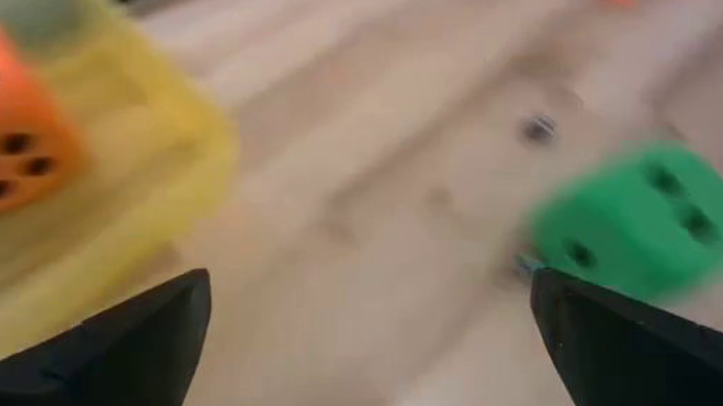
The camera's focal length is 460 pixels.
**Question:** Estimate the distance between the camera and point (23, 157).
**Answer:** Point (23, 157) sits 9.5 in from the camera.

**Question:** Next: depth of point (708, 66) minus depth of point (264, 350).
**Answer:** From the camera, point (708, 66) is more distant than point (264, 350) by 5.9 in.

**Question:** Find the distance between the tray at (163, 160) and the camera.
**Answer:** The distance between the camera and the tray at (163, 160) comes out to 11.8 in.

